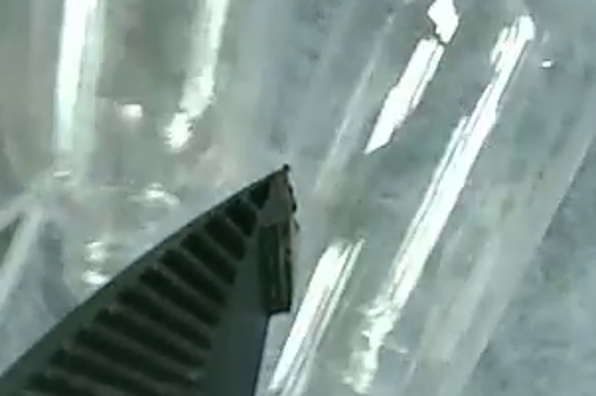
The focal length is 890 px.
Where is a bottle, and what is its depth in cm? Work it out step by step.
Location: (466, 77)
Edges: (322, 150), (538, 241)
Size in the image = √((538 - 322)² + (241 - 150)²) = 234 px
Real size ≈ 4.3 cm
Distance = focal length · real size / size in the image = 890 · 4.3 / 234 = 16.4 cm
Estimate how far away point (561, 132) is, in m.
0.155
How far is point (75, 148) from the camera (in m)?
0.171
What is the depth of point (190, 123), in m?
0.165
